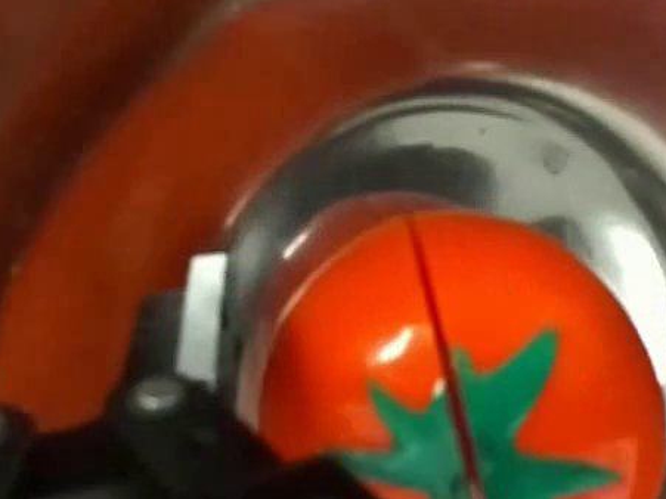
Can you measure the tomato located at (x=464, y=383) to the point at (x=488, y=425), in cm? 0.7
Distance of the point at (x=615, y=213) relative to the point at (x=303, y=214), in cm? 5.2
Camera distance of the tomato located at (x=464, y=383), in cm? 16.1
